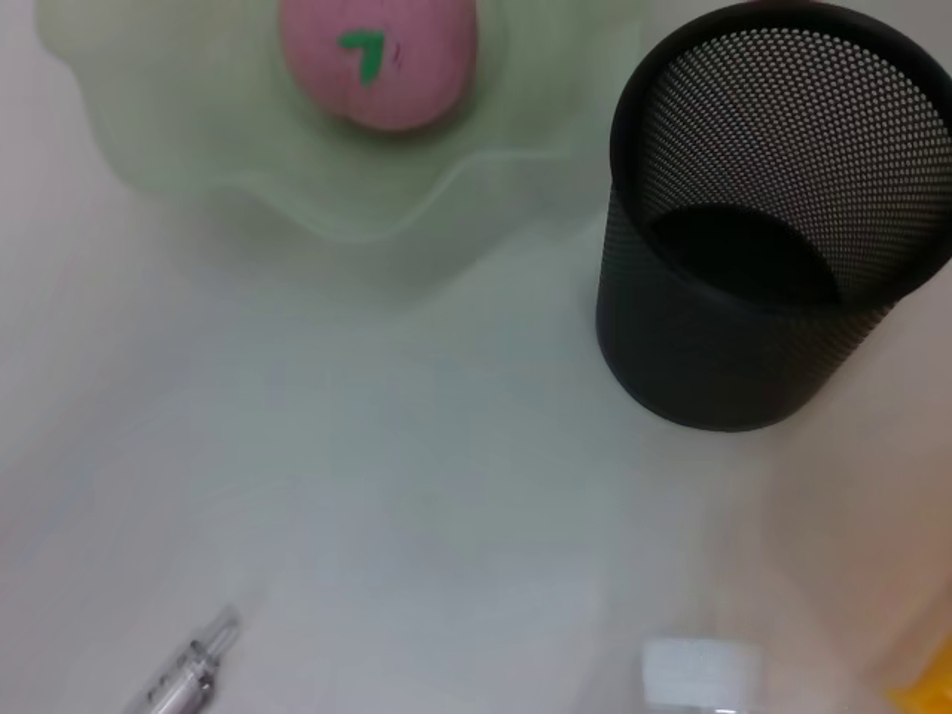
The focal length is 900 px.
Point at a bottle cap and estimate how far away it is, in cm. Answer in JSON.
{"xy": [696, 673], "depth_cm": 26.4}
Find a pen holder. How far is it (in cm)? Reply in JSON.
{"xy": [775, 222], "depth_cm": 29.8}
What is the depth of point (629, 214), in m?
0.20
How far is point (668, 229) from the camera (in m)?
0.31
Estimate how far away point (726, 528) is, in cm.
27.9
